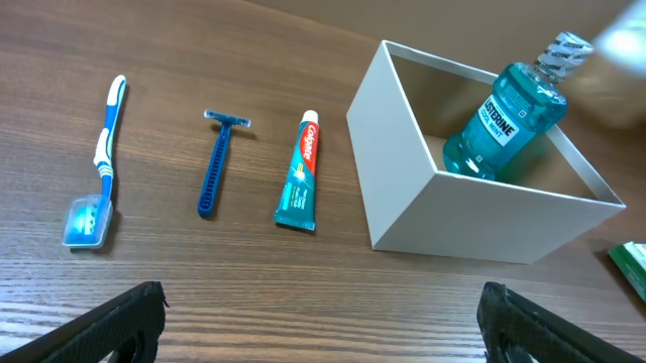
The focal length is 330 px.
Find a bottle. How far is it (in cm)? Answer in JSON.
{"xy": [523, 107], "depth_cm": 30.7}
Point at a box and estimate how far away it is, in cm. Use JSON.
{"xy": [440, 213], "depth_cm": 25.0}
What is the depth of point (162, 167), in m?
0.272
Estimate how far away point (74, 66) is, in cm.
31.5
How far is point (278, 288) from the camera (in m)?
0.236
